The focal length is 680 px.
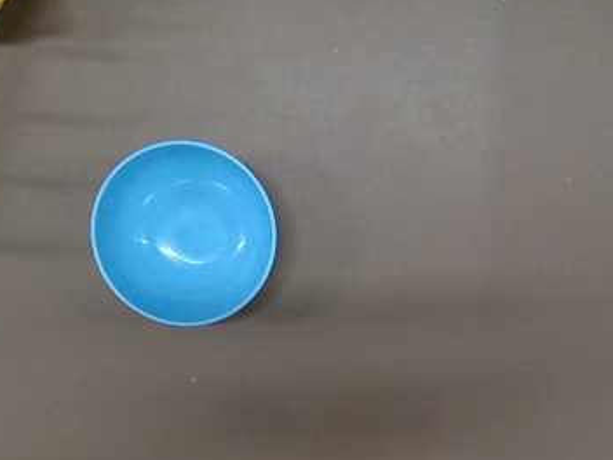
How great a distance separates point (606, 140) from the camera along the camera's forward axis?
527 mm

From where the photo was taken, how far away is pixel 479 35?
528 mm

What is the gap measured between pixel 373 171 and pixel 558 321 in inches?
7.67

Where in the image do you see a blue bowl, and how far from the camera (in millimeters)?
(183, 234), 538 millimeters

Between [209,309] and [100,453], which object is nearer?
[209,309]

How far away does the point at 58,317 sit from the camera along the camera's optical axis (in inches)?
22.08

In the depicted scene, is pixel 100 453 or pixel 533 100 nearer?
pixel 533 100

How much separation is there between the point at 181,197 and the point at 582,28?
335 mm

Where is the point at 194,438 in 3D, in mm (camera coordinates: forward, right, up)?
(562, -95, -176)

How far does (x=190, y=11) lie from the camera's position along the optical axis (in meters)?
0.54

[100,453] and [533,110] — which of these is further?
[100,453]

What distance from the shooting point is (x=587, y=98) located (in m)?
0.53

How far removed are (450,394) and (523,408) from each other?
0.207 ft

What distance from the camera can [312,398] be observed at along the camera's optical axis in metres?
0.55

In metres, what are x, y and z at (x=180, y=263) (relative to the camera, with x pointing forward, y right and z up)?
(0.538, -0.099, -0.028)

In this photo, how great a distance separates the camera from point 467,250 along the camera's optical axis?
0.54m

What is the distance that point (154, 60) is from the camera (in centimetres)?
54.2

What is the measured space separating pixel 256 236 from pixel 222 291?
51mm
